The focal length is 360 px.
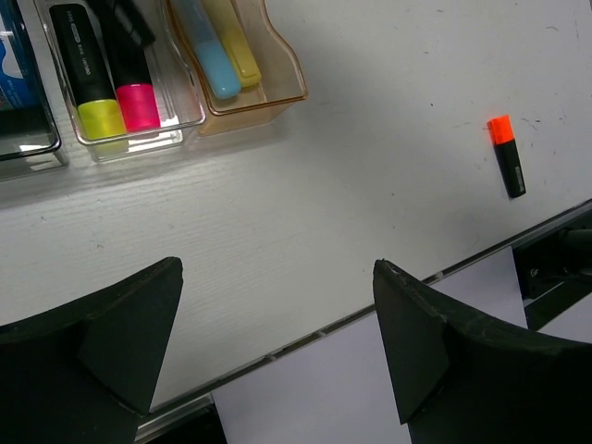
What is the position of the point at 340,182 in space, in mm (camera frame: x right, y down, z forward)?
(52, -43, 365)

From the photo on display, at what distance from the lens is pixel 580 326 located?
525 mm

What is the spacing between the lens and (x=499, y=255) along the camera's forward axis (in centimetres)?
45.4

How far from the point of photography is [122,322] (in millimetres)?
99

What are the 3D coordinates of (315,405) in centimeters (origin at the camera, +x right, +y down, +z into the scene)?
(2.5, 16.9, 34.0)

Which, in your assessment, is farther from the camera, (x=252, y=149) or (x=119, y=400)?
(x=252, y=149)

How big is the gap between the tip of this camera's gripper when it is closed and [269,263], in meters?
0.18

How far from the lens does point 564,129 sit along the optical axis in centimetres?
53.0

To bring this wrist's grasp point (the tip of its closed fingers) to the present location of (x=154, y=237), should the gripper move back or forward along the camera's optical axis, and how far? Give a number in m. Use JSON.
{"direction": "forward", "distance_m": 0.141}

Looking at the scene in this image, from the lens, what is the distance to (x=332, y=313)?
0.35 meters

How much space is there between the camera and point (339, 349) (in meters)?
0.35

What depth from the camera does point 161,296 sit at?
128 millimetres

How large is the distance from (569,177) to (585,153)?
58 mm

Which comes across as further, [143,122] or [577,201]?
[577,201]

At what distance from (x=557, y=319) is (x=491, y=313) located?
0.470 ft

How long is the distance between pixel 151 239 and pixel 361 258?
7.97 inches

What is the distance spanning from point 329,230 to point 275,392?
157 millimetres

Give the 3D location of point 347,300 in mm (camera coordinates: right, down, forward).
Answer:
(58, 74, 363)

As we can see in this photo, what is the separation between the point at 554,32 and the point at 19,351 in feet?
2.32

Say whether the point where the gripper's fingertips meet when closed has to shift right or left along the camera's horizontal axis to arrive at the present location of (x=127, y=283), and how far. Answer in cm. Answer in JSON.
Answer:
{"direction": "left", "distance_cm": 4.5}

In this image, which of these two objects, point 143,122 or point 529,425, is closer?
point 529,425

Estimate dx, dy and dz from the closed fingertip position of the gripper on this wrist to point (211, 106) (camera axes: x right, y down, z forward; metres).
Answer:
(-0.048, -0.098, 0.098)

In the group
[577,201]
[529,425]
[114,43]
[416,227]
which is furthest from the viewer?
[577,201]

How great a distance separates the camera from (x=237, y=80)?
11.98 inches

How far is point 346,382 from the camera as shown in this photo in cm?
35.4

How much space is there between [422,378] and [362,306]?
28.2cm

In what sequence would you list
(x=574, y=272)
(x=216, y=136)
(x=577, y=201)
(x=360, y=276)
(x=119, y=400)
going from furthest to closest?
(x=577, y=201) > (x=574, y=272) > (x=360, y=276) > (x=216, y=136) > (x=119, y=400)
